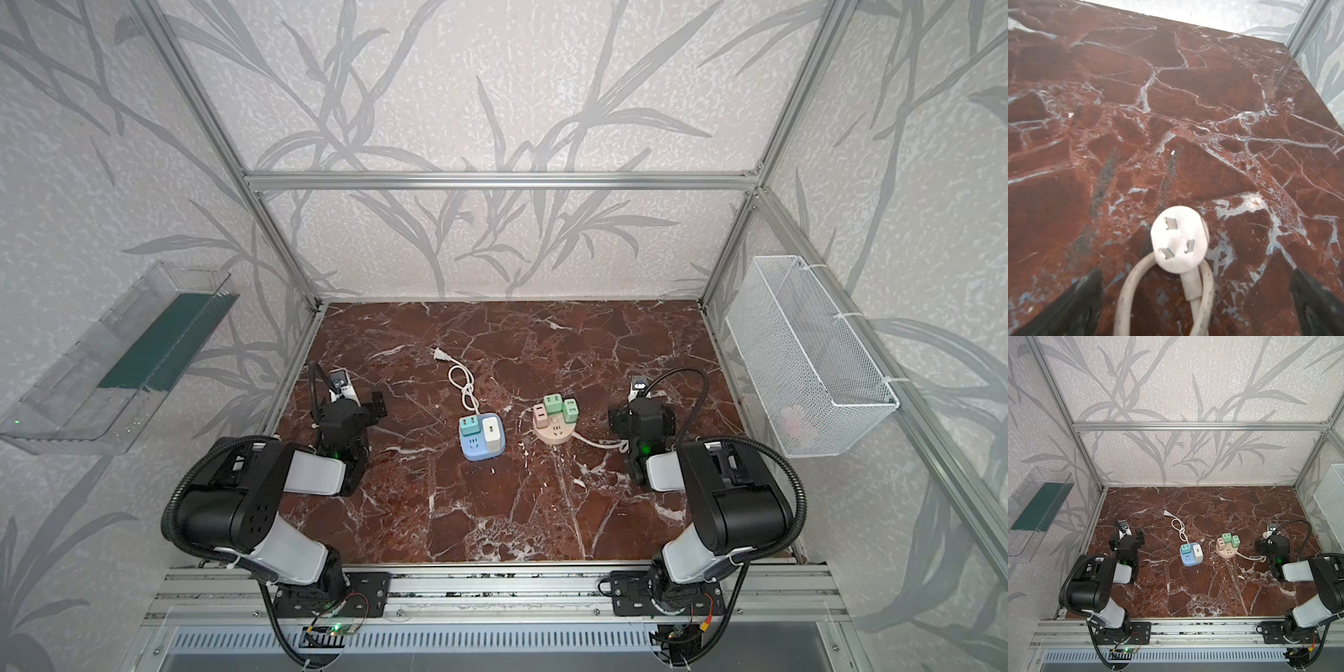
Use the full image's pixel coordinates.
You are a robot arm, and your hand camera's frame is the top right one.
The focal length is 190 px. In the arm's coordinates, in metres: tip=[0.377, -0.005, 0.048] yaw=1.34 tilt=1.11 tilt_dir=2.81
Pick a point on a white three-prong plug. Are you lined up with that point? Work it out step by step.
White three-prong plug: pixel (1179, 240)
Spot straight below the gripper: (1184, 285)
Gap right in the picture ~ -0.006 m
Gap up in the picture ~ 0.019 m
Picture right, in the arm's axes = (cos(yaw), sin(yaw)) = (cos(1.34), sin(1.34)) = (0.229, 0.973)
Picture up, in the arm's axes = (-sin(yaw), cos(yaw)) = (-0.973, 0.229)
Move = gap right * picture right + gap up * picture up = -0.006 * (0.229, 0.973) + 0.019 * (-0.973, 0.229) = (-0.020, -0.001) m
Target = tip + move = (0.377, -0.005) + (-0.020, -0.001) = (0.357, -0.006) m
Length of the move = sqrt((-0.020)**2 + (-0.001)**2) = 0.02002 m
Lined up (within 0.02 m)? 0.02002 >= 0.02, so no
